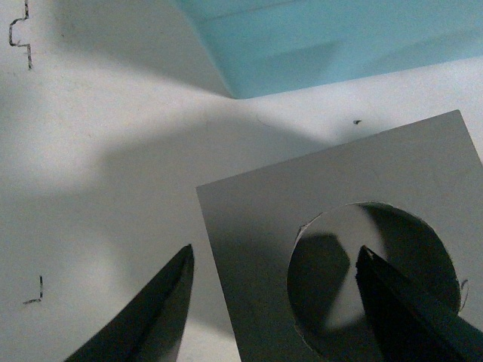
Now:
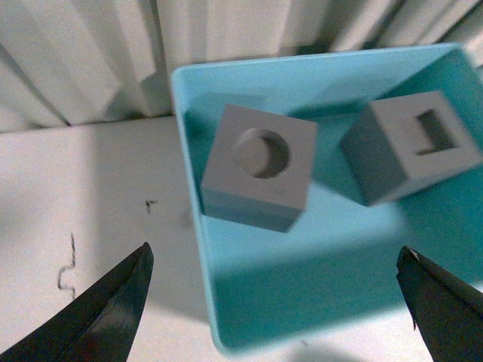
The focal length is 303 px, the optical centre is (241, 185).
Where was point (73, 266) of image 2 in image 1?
[26, 17]
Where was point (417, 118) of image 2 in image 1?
out of view
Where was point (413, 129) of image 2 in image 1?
out of view
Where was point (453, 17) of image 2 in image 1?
out of view
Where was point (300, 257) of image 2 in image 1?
out of view
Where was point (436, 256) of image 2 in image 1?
out of view
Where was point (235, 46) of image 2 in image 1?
out of view
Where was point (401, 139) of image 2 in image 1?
out of view
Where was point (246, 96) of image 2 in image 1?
out of view
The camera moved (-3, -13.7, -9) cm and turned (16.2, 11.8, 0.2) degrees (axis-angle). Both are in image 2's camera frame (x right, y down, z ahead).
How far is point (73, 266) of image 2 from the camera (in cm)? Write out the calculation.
In image 1: (26, 17)
Lens distortion: small
Corrected for the turn = (26, 17) rotated by (-16.2, -11.8, -0.2) degrees = (-51, 98)
Shift in y = 98 - 266 = -168 px
Pixels from centre = 98 - 185 = -87 px
Depth = (focal length * move down - pixels from centre * move ahead) / shift = (303 * (-13.7) - (-87) * (-9)) / (-168) = (-4151.1 - 783) / (-168) = -4934.1 / (-168) = 29.4 cm
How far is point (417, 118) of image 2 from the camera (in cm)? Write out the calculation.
In image 1: out of view, so can't triangulate
Depth by eye ~ 30.2 cm
